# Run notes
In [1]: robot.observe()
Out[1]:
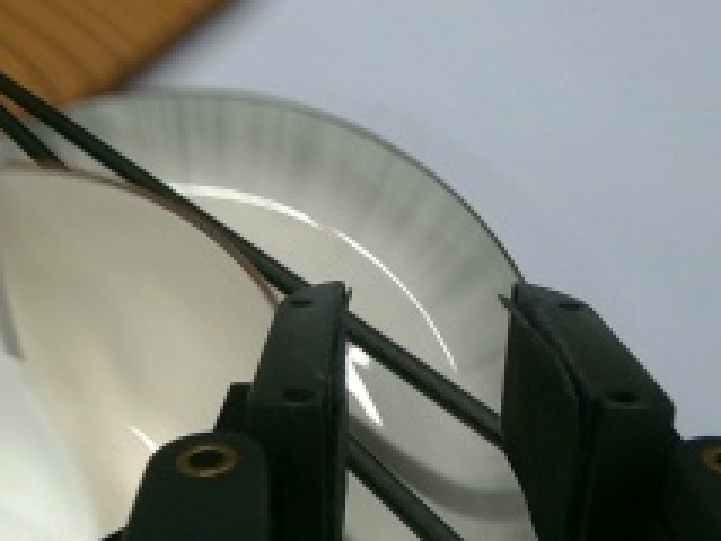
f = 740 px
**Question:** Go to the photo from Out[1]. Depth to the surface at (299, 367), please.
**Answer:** 8.3 centimetres

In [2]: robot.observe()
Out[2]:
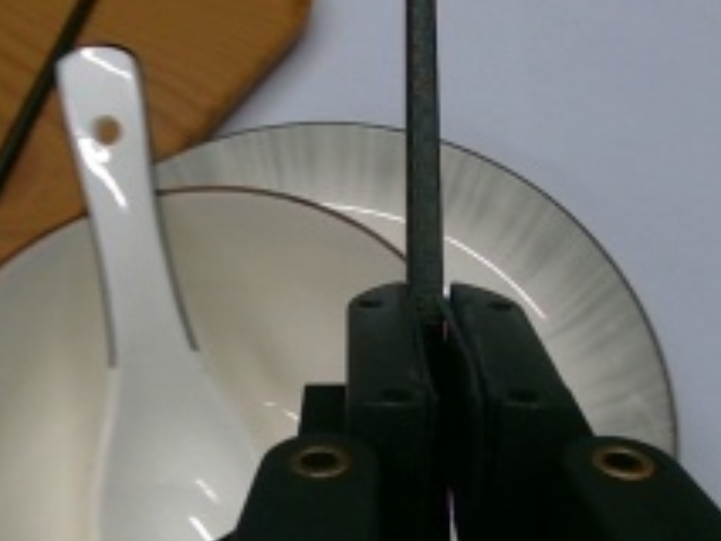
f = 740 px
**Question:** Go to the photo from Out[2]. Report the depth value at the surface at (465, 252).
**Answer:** 22.8 centimetres

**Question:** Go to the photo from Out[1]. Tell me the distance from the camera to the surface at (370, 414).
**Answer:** 18.5 centimetres

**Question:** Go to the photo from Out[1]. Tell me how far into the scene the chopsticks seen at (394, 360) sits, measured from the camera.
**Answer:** 18.2 centimetres

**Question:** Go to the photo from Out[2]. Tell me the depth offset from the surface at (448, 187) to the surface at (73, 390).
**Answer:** -6.3 centimetres

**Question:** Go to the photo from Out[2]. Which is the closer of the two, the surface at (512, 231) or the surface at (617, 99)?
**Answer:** The surface at (512, 231)

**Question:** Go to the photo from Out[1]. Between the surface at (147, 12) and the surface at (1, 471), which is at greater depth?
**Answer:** The surface at (147, 12)

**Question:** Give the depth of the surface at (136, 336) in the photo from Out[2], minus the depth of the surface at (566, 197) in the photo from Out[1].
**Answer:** -7.7 centimetres

